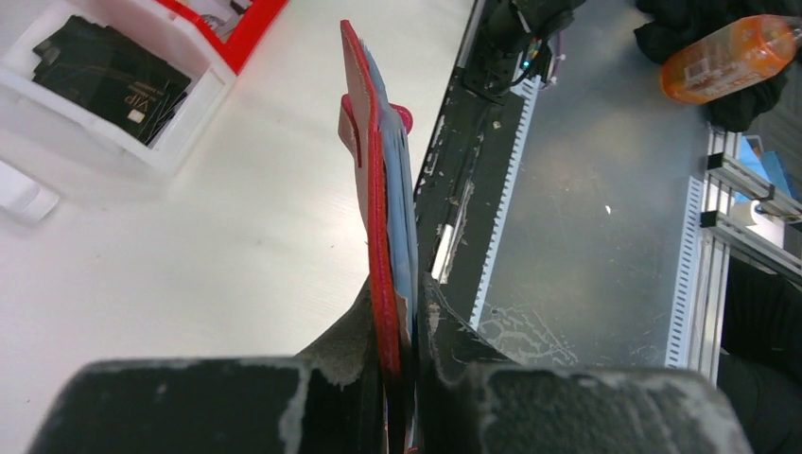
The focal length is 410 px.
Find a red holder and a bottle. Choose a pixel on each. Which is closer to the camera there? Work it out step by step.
Red holder: pixel (235, 49), depth ≈ 39.4 cm
Bottle: pixel (744, 52), depth ≈ 58.4 cm
Comparison: 39.4 < 58.4
Closer: red holder
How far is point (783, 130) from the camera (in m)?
2.402
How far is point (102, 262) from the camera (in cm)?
36.6
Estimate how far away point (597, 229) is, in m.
0.601
